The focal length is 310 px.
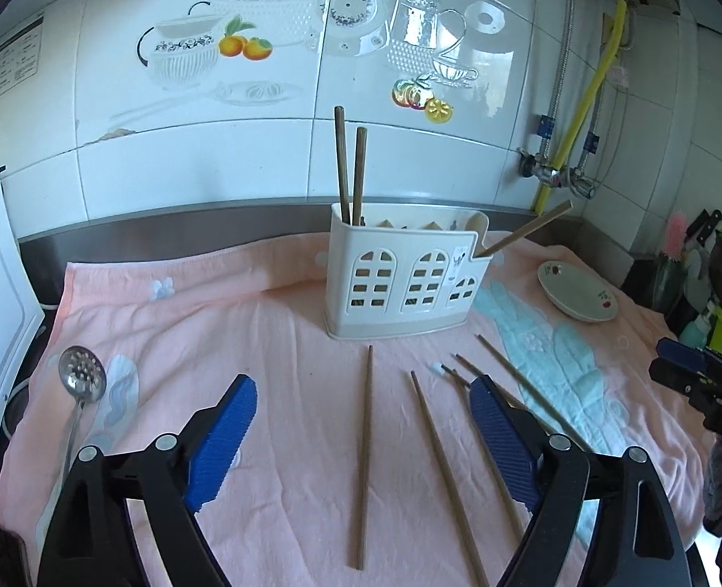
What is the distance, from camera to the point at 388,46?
11.77 inches

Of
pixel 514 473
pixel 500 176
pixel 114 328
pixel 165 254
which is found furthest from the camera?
pixel 500 176

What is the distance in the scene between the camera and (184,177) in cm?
32.6

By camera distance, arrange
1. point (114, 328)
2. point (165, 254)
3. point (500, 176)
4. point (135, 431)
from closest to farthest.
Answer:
point (135, 431), point (114, 328), point (165, 254), point (500, 176)

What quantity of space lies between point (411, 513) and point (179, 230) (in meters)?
0.402

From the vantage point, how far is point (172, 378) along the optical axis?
0.865 ft

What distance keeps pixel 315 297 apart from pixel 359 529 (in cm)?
29.1

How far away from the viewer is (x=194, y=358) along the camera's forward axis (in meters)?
0.292

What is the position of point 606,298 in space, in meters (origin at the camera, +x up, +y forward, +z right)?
(-0.008, 0.469, 0.488)

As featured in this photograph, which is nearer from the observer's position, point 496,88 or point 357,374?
point 357,374

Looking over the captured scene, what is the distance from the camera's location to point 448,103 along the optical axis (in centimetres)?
37.0

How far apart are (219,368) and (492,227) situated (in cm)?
47.3

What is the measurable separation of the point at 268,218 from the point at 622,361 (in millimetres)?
590

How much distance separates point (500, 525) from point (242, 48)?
0.550 meters

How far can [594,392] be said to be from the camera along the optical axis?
1.034ft

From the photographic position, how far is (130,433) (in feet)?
0.664

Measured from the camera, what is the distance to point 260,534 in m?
0.169

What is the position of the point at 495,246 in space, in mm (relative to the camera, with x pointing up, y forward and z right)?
(56, 341, 160)

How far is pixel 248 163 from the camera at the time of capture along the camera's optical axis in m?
0.346

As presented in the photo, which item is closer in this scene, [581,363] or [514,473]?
[514,473]

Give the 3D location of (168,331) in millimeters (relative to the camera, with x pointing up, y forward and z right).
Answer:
(-43, 307, -225)

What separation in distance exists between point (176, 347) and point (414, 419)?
0.867ft
